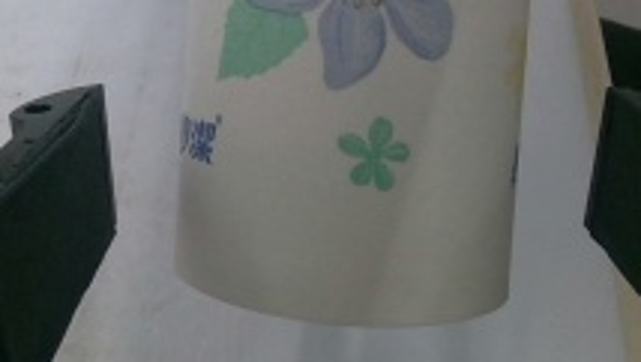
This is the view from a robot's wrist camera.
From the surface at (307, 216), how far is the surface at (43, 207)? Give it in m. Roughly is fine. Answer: Approximately 0.04 meters.
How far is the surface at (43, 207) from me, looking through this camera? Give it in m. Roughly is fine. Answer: I'd say 0.08 meters.
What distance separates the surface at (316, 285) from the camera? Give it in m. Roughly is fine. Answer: About 0.10 meters from the camera.
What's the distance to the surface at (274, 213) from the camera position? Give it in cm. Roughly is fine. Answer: About 10 centimeters from the camera.
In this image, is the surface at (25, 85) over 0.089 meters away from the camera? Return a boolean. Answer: true
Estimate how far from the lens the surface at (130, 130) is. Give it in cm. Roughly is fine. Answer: The surface at (130, 130) sits about 20 centimeters away.
